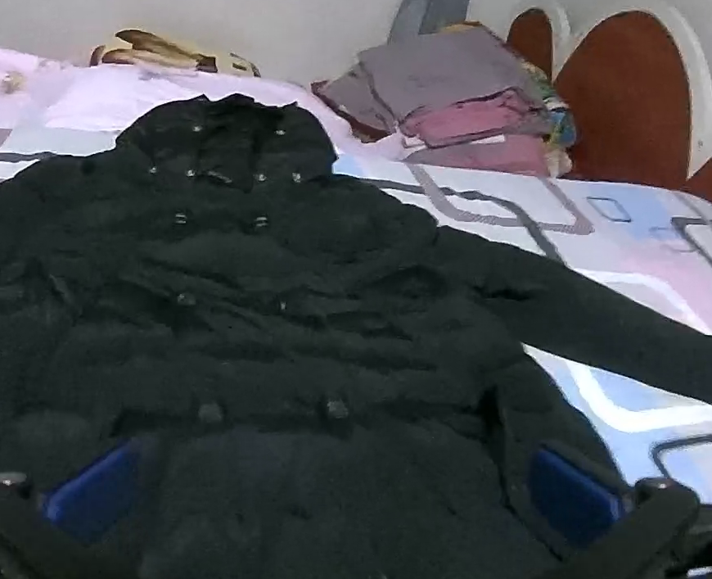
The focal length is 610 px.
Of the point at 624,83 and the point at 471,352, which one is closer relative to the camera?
the point at 471,352

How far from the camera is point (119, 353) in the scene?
14.55 inches

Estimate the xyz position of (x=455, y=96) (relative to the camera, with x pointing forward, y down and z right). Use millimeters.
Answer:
(1544, -511, 263)

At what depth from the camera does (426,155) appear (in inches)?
57.92

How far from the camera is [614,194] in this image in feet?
3.03

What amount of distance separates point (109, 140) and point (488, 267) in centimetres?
45.8

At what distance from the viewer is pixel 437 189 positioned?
30.48 inches

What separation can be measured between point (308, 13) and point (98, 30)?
68.2cm

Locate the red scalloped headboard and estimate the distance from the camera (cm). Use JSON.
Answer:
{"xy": [632, 88], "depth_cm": 147.5}

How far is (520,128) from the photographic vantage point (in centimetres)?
153.1

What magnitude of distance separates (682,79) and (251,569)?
1.52 m

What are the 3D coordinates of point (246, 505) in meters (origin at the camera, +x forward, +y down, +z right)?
(0.290, 0.108, -0.055)

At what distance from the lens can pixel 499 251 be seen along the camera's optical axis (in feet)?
2.05

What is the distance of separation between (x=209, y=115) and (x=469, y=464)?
1.839 ft

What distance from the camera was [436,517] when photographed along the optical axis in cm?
32.4

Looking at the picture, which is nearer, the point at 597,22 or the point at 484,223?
the point at 484,223

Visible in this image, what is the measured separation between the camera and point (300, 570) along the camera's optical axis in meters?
0.27

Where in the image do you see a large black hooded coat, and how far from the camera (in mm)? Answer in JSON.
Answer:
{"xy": [223, 318], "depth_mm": 443}

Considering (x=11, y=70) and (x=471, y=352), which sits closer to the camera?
(x=471, y=352)
